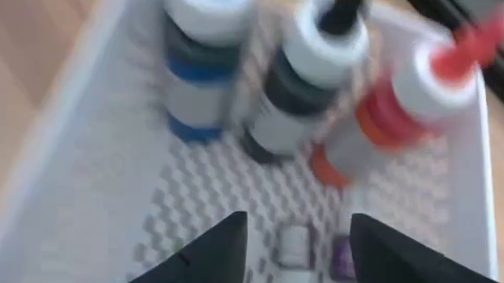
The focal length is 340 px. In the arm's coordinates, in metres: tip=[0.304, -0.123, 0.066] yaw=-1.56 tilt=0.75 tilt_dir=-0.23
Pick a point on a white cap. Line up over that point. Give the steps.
White cap: at (211, 12)
Where the gripper would land: (259, 253)
Error right in the picture ~ -0.035 m
Error up in the picture ~ 0.063 m
Picture right, in the arm's axes = (cos(yaw), sin(yaw)) = (cos(-1.56), sin(-1.56)) = (0.011, -1.000)
Picture up, in the arm's axes = (-sin(yaw), cos(yaw)) = (1.000, 0.011)
Move = error right * picture right + error up * picture up = -0.035 * (0.011, -1.000) + 0.063 * (1.000, 0.011) = (0.063, 0.036) m
Target = tip + move = (0.304, -0.123) + (0.063, 0.036) = (0.367, -0.087) m
Length of the move = sqrt(0.063**2 + 0.036**2) = 0.073 m
Lined up before moving (within 0.02 m)? 0.073 >= 0.02, so no
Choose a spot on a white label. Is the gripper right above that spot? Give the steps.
White label: at (279, 129)
Where the gripper would land: (259, 253)
Error right in the picture ~ 0.000 m
Error up in the picture ~ 0.050 m
Picture right, in the arm's axes = (cos(yaw), sin(yaw)) = (cos(-1.56), sin(-1.56)) = (0.011, -1.000)
Picture up, in the arm's axes = (-sin(yaw), cos(yaw)) = (1.000, 0.011)
Move = error right * picture right + error up * picture up = 0.000 * (0.011, -1.000) + 0.050 * (1.000, 0.011) = (0.050, 0.001) m
Target = tip + move = (0.304, -0.123) + (0.050, 0.001) = (0.354, -0.122) m
Length of the move = sqrt(0.050**2 + 0.001**2) = 0.050 m
Lined up (within 0.02 m)? 0.050 >= 0.02, so no
